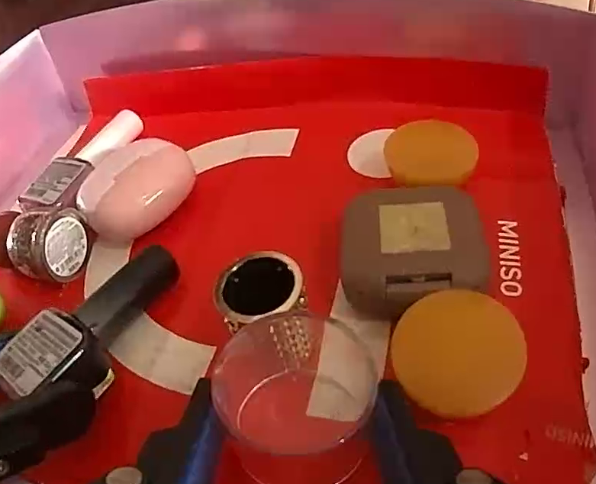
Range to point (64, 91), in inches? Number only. 11
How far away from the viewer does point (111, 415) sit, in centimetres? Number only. 14
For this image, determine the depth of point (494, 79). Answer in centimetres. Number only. 20
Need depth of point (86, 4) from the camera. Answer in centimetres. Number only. 98
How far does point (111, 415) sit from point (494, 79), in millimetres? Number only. 211
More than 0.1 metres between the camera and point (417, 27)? Yes.
